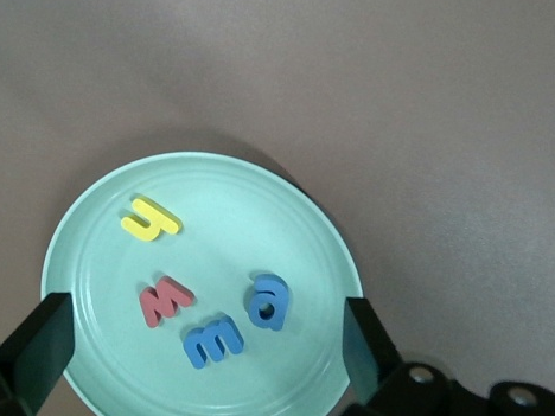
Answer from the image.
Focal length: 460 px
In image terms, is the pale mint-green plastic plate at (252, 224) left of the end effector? no
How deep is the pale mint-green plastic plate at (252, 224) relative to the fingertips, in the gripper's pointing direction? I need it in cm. 13 centimetres
